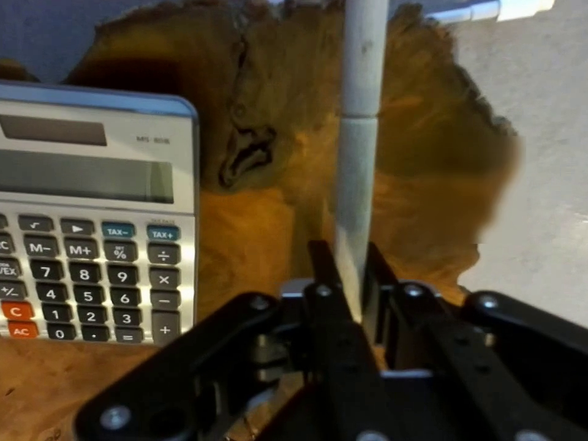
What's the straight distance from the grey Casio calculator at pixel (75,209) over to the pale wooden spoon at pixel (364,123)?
It comes to 12.0 cm.
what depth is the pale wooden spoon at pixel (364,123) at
Roughly 13.5 cm from the viewpoint.
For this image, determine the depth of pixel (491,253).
Close to 23.5 cm.
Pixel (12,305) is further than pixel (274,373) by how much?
About 8.3 cm.
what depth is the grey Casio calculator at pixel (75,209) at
About 17.7 cm.
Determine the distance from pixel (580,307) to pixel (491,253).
They're about 6.2 cm apart.
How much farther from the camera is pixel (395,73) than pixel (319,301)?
Looks like 2.6 cm.
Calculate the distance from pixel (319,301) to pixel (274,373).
Somewhere around 2.3 cm.
